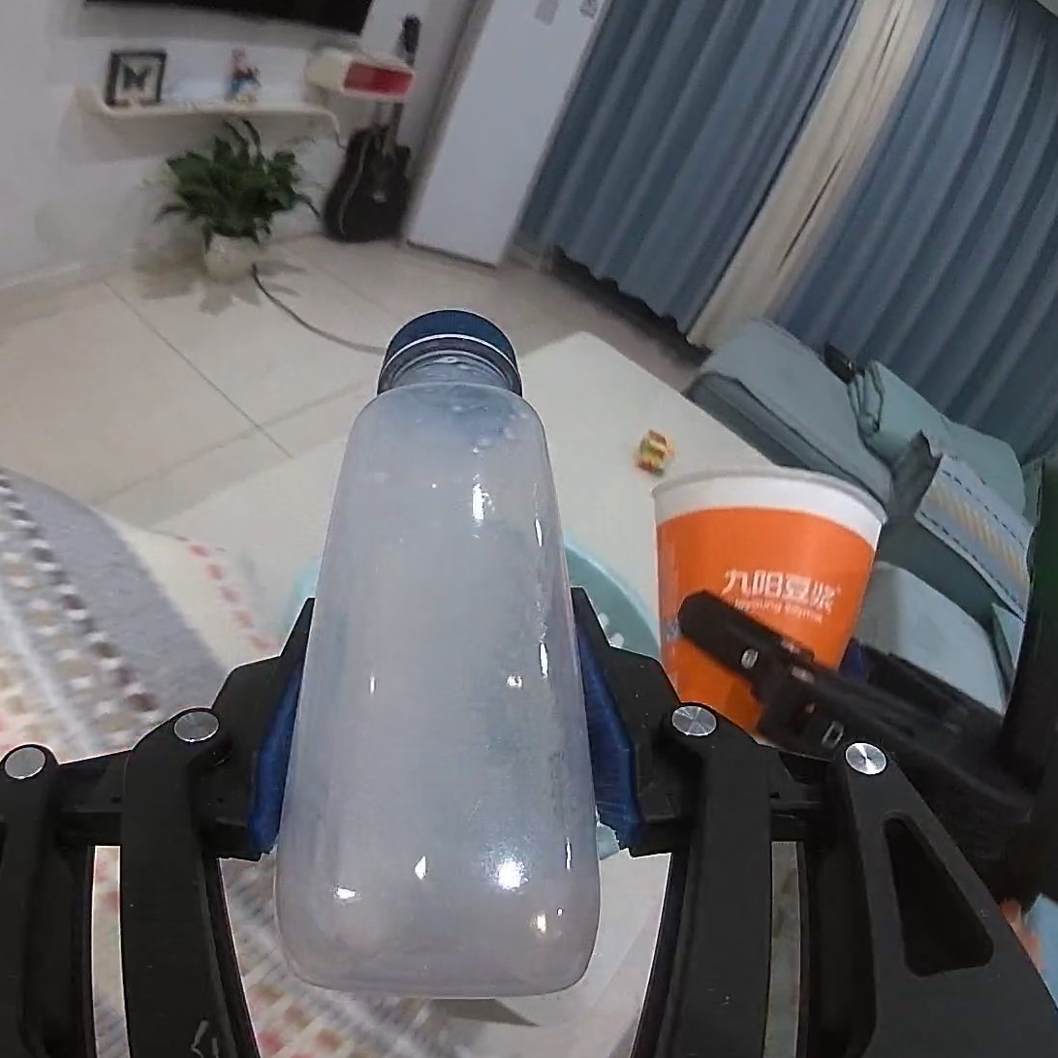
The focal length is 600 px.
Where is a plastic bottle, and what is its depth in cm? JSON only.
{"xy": [439, 673], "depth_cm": 8.4}
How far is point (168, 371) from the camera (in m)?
1.441
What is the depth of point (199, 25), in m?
1.337
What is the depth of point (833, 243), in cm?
199.0
